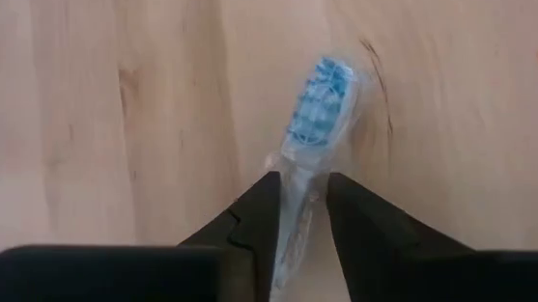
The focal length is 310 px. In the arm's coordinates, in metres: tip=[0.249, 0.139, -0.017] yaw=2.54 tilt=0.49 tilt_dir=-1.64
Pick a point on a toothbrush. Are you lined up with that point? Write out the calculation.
Toothbrush: pixel (315, 113)
Where the gripper would land: (311, 183)
Error right in the picture ≈ 0.004 m
Error up in the picture ≈ 0.022 m
Picture right, in the arm's axes = (cos(yaw), sin(yaw)) = (cos(2.54), sin(2.54)) = (-0.824, 0.566)
Picture up, in the arm's axes = (-sin(yaw), cos(yaw)) = (-0.566, -0.824)
Move = error right · picture right + error up · picture up = 0.004 · (-0.824, 0.566) + 0.022 · (-0.566, -0.824) = (-0.016, -0.016) m
New position = tip + move = (0.249, 0.139) + (-0.016, -0.016) = (0.233, 0.123) m
Distance to move = √((-0.016)² + (-0.016)²) = 0.023 m
Lined up (within 0.02 m)? 0.023 ≥ 0.02, so no
